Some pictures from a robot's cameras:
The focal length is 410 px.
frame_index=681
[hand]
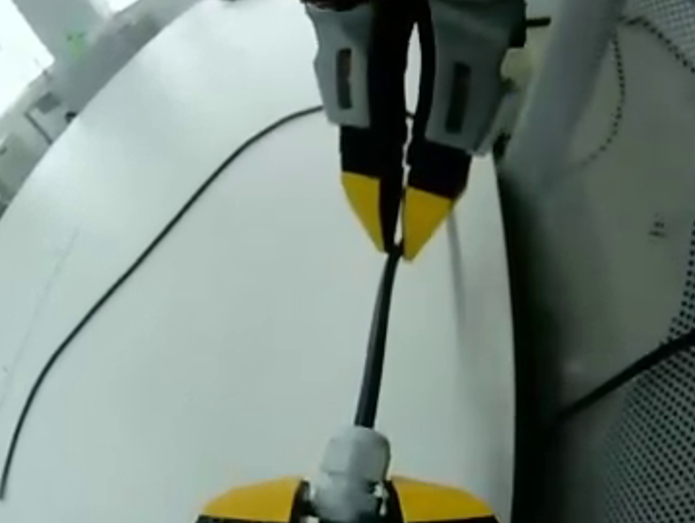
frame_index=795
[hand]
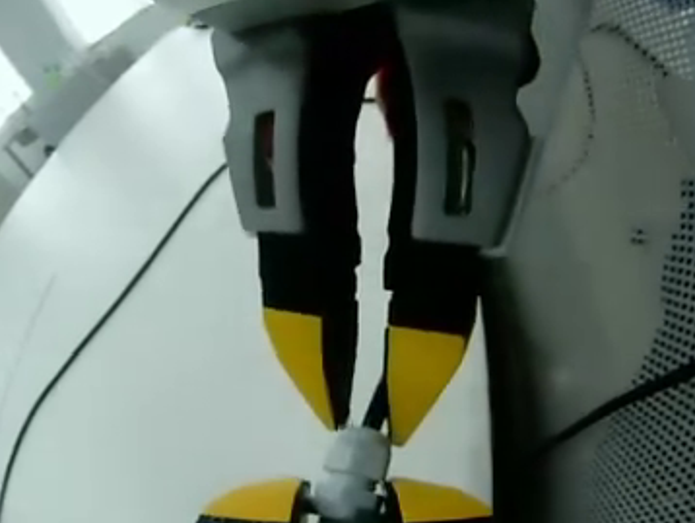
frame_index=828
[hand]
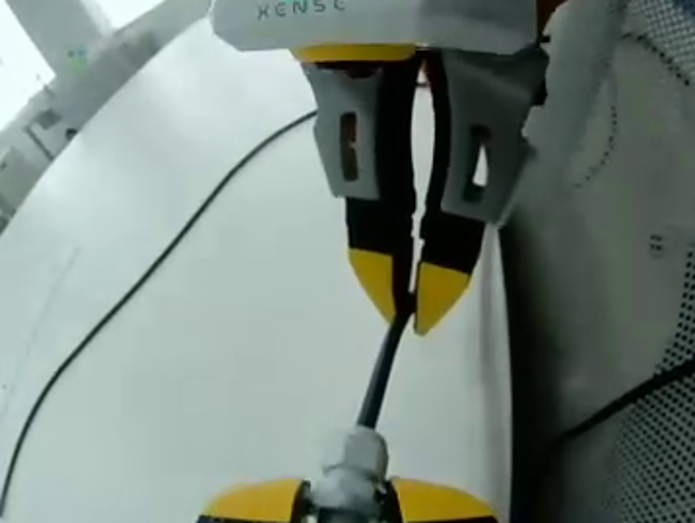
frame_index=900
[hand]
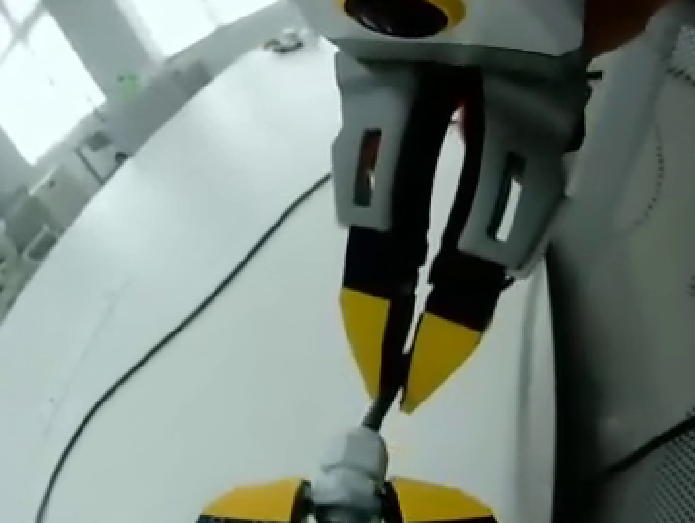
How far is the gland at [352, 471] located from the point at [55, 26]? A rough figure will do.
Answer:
approximately 3569 mm
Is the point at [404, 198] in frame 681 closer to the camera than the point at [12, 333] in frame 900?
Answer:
yep
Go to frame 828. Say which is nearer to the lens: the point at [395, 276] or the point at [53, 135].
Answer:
the point at [395, 276]
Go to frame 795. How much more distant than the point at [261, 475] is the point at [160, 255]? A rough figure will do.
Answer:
approximately 186 mm
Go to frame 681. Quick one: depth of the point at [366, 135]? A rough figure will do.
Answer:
approximately 167 mm
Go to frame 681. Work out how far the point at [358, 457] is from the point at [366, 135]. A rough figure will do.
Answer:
approximately 124 mm
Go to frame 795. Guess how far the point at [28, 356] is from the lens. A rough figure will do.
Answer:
approximately 405 mm
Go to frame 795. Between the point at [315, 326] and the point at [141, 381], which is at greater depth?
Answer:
the point at [141, 381]
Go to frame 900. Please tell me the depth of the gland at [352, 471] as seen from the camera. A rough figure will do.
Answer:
approximately 104 mm
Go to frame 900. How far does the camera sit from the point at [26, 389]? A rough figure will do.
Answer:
approximately 494 mm
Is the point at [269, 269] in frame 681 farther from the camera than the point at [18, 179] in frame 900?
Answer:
nope
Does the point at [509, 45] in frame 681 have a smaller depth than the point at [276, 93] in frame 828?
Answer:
yep
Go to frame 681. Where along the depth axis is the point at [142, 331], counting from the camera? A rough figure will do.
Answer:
approximately 336 mm
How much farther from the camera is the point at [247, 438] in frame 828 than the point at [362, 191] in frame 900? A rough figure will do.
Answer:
109 mm
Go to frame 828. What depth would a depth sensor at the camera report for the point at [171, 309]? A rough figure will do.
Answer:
approximately 357 mm
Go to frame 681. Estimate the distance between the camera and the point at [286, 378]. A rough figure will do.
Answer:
approximately 260 mm
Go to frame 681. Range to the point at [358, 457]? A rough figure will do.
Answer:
approximately 102 mm
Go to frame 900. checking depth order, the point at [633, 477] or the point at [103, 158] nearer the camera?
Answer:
the point at [633, 477]
